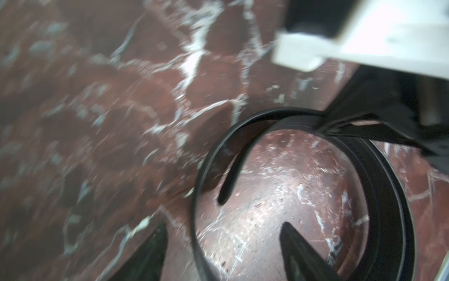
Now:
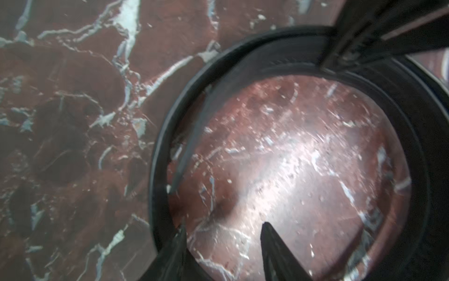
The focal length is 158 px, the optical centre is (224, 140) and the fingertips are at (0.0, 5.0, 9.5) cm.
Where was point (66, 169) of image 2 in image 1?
[118, 159]
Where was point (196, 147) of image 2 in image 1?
[219, 164]
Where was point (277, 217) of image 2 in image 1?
[267, 230]
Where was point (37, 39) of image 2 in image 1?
[126, 63]
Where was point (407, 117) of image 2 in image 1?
[367, 173]
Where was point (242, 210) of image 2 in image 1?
[243, 219]
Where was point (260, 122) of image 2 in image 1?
[264, 155]
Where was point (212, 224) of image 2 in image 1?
[218, 227]
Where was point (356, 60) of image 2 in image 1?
[338, 133]
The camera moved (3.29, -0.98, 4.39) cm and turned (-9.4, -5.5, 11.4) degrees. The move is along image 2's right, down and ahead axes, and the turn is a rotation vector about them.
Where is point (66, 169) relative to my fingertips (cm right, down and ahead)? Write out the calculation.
In image 1: (118, 159)
Lens distortion: small
With the camera's turn undone = (118, 159) rotated by (9.4, 5.5, -11.4) degrees = (143, 150)
Shift in x = 143 - 66 = 77 px
Pixels from centre = 143 - 224 = -81 px
Depth = (focal length * move right - pixels from centre * move ahead) / shift = (158 * 3.29 - (-81) * 4.39) / 77 = (519.82 - (-355.59)) / 77 = 875.41 / 77 = 11.4 cm
Right of the camera = (x - centre x) * depth / focal length = (66 - 224) * 11.4 / 158 = -11.4 cm
Down from the camera = (y - centre y) * depth / focal length = (169 - 140) * 11.4 / 158 = 2.1 cm
From the fingertips = (right, down, depth) - fingertips = (-11.4, 2.1, 11.4) - (0.0, 5.0, 9.5) = (-11.4, -2.9, 1.9) cm
If I closed now, would that point be between the fingertips? no
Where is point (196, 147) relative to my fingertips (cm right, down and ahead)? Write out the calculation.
In image 1: (219, 164)
Lens distortion: small
With the camera's turn undone = (219, 164) rotated by (9.4, 5.5, -11.4) degrees = (236, 137)
Shift in x = 236 - 196 = 40 px
Pixels from centre = 236 - 224 = 12 px
Depth = (focal length * move right - pixels from centre * move ahead) / shift = (158 * 3.29 - 12 * 4.39) / 40 = (519.82 - 52.68) / 40 = 467.14 / 40 = 11.7 cm
Right of the camera = (x - centre x) * depth / focal length = (196 - 224) * 11.7 / 158 = -2.1 cm
Down from the camera = (y - centre y) * depth / focal length = (147 - 140) * 11.7 / 158 = 0.5 cm
From the fingertips = (right, down, depth) - fingertips = (-2.1, 0.5, 11.7) - (0.0, 5.0, 9.5) = (-2.1, -4.5, 2.2) cm
If I closed now, would that point be between the fingertips? no
